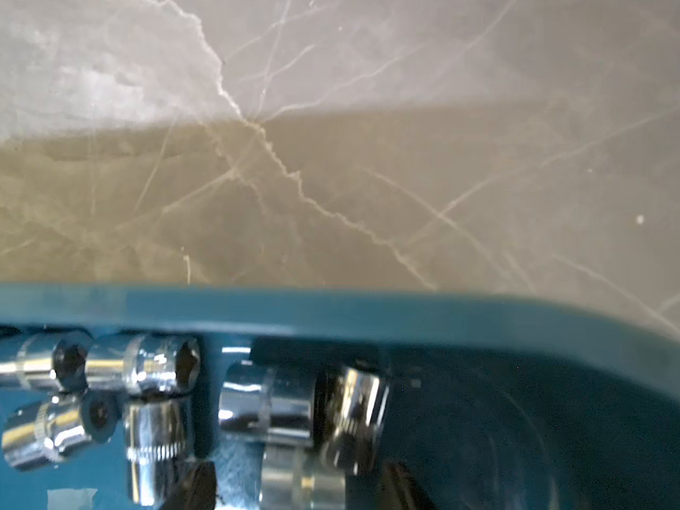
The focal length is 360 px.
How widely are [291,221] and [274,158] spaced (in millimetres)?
20

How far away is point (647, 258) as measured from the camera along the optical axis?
11.1cm

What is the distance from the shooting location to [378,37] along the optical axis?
118 millimetres

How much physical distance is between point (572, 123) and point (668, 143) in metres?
0.024

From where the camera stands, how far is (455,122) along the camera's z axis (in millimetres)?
115

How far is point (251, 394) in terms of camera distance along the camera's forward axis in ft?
0.298

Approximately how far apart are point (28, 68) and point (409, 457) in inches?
7.23

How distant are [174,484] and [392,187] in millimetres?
104

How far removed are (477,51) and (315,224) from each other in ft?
0.217

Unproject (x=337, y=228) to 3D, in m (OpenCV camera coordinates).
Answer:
(-0.001, -0.007, 0.114)

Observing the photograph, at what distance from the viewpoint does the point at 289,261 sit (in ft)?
0.373

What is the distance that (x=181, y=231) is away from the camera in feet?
0.379

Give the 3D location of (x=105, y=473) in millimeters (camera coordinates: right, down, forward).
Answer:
(-80, 70, 107)

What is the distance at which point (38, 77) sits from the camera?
0.122 meters

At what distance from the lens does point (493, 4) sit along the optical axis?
0.117 metres

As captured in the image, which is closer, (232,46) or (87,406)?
(87,406)

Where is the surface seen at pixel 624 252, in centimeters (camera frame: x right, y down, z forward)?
(7.6, 0.0, 11.1)

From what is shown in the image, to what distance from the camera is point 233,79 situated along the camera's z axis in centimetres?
11.8

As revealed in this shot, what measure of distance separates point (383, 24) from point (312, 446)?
11.8 centimetres

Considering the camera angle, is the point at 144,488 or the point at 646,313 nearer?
the point at 144,488
